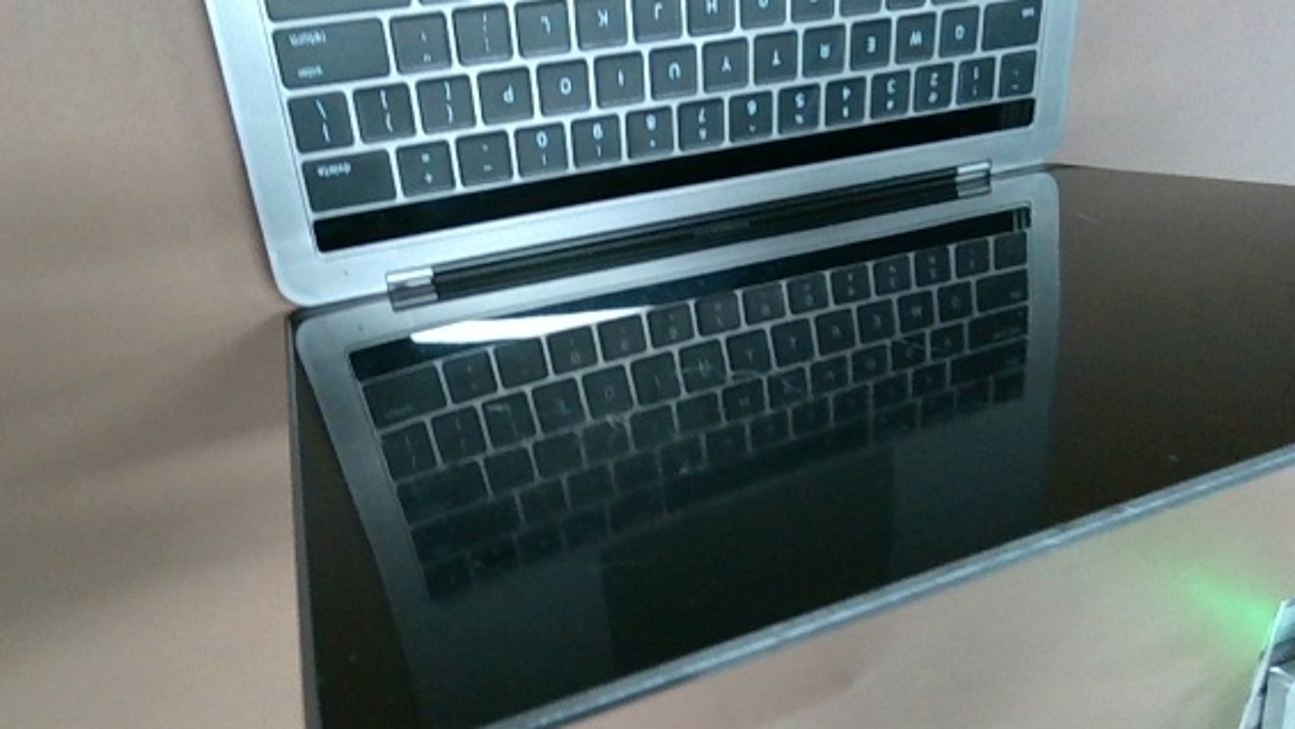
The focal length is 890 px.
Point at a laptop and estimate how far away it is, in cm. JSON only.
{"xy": [649, 124], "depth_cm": 29.5}
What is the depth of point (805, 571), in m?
0.14
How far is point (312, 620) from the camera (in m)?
0.14
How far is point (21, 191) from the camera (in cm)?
24.8
